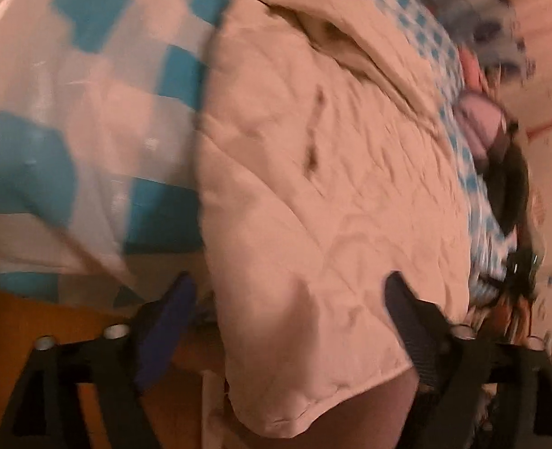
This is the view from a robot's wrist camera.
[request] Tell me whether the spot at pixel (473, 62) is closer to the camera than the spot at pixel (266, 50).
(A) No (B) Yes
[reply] (A) No
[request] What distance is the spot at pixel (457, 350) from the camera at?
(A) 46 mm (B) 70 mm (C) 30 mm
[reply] (B) 70 mm
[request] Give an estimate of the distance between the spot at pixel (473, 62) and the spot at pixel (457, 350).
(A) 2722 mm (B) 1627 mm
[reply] (B) 1627 mm
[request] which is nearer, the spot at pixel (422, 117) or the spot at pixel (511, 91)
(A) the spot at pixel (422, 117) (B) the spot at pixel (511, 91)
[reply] (A) the spot at pixel (422, 117)
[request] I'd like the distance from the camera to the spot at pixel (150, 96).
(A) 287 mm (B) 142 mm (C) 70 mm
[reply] (B) 142 mm
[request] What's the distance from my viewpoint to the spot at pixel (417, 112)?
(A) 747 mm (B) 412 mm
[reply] (B) 412 mm
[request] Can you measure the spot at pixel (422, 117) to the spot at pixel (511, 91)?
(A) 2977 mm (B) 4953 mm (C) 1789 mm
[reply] (C) 1789 mm
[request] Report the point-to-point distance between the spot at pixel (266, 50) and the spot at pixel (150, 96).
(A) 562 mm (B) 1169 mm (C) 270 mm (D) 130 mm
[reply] (D) 130 mm
